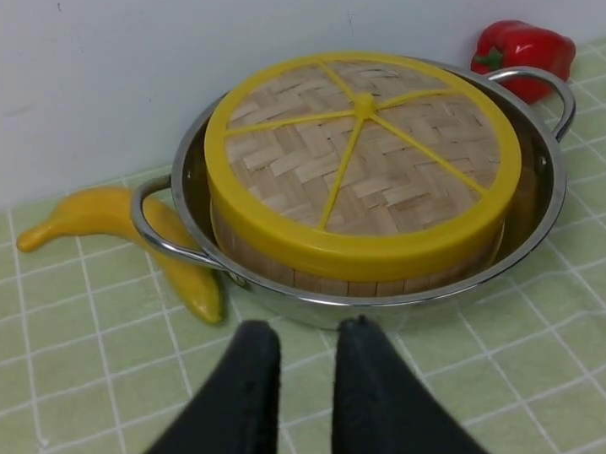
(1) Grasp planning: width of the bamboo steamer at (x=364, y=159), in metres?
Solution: About 0.206 metres, judging by the image.
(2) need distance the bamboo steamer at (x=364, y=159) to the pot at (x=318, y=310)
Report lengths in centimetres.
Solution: About 10.2 centimetres, straight-line.
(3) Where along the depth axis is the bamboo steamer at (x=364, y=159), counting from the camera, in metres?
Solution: 0.496 metres.
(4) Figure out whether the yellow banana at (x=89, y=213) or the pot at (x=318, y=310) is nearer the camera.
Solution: It's the pot.
